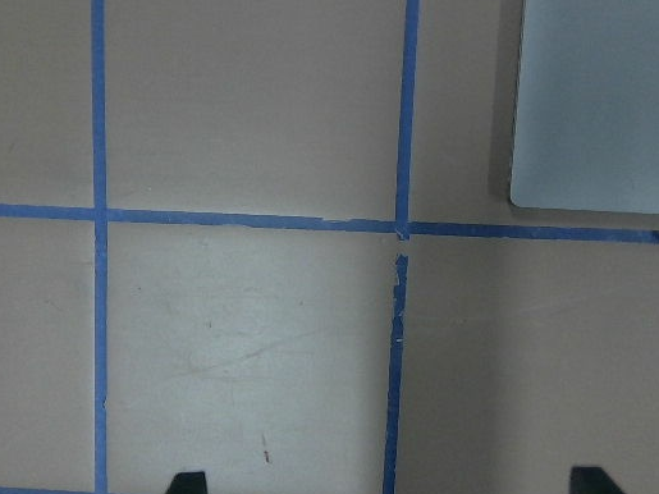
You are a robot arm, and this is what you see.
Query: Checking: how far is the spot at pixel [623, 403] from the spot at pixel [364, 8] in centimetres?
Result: 37.6
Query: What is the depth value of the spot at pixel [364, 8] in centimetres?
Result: 45.7
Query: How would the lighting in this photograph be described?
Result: Dim and somewhat uneven
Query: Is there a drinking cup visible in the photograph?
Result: No, there is no cup.
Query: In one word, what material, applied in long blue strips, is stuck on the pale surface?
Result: Tape
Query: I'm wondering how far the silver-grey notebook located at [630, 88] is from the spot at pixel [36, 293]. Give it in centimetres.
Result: 49.1
